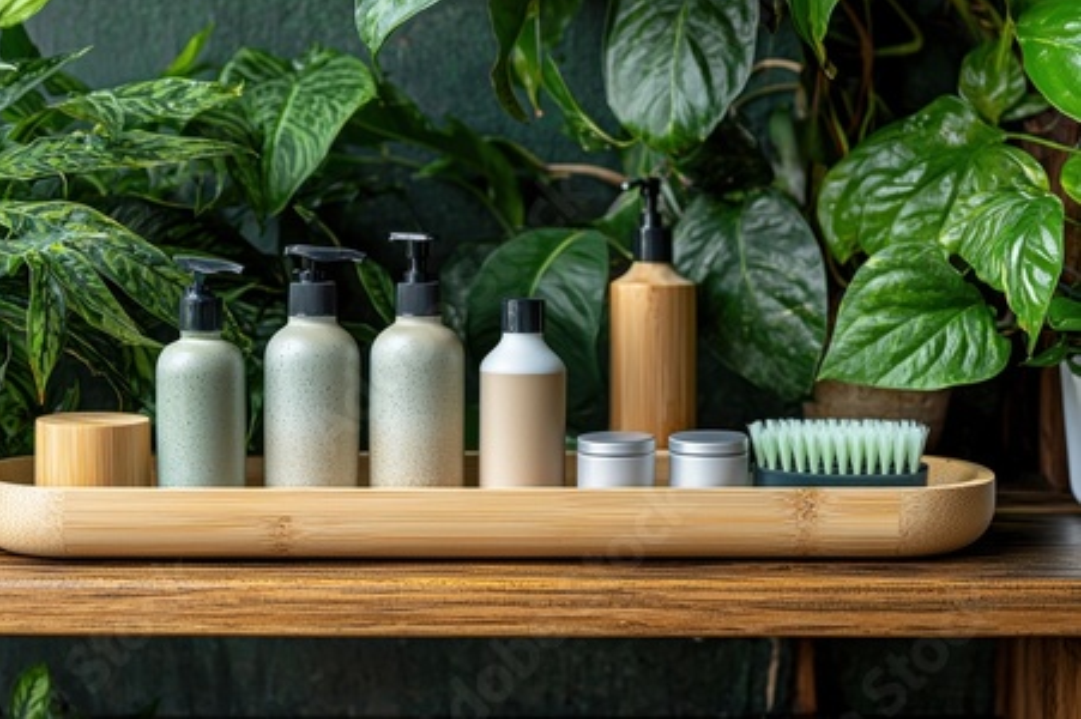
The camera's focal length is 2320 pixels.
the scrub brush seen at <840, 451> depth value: 1.42 m
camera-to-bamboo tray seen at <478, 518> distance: 1.37 m
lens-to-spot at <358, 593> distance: 1.33 m
